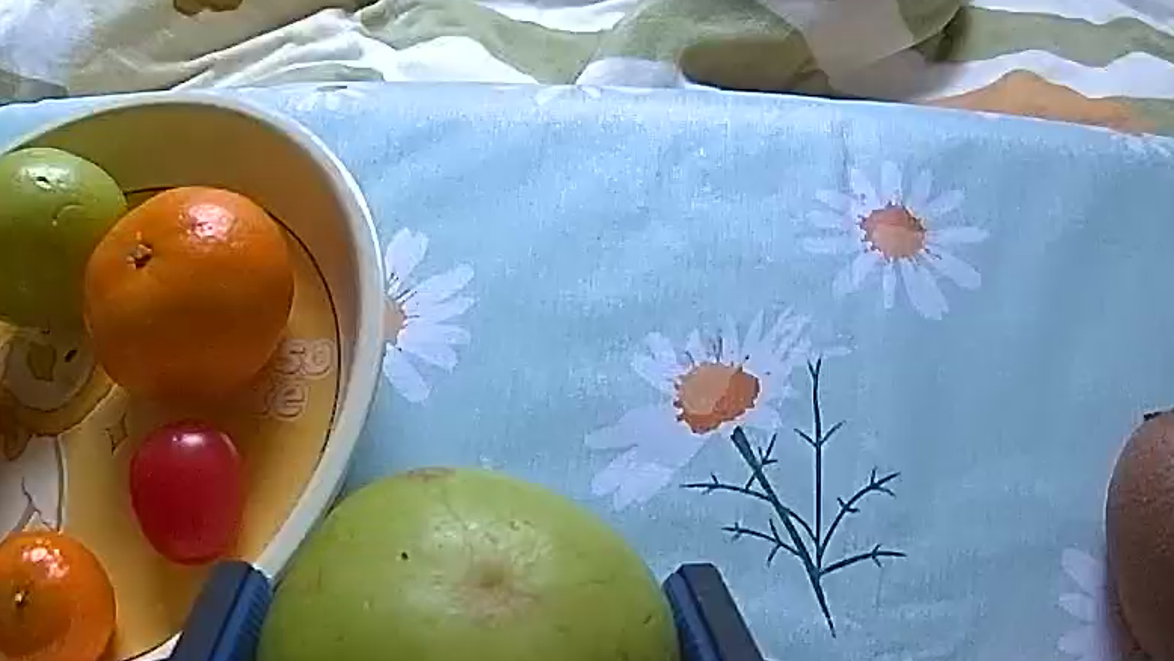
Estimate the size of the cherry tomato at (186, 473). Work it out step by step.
Real span ~ 3.4 cm
Endpoints: (186, 423), (186, 563)
Span in the image = 563 - 423 = 140 px
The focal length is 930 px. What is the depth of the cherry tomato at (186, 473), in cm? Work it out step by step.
Distance from the camera = focal length * real span / span in the image = 930 * 3.4 / 140 = 22.6 cm
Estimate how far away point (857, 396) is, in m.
0.221
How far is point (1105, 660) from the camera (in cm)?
17.1
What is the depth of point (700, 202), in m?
0.261
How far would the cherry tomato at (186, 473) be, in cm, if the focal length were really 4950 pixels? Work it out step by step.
Distance from the camera = focal length * real span / span in the image = 4950 * 3.4 / 140 = 120.2 cm
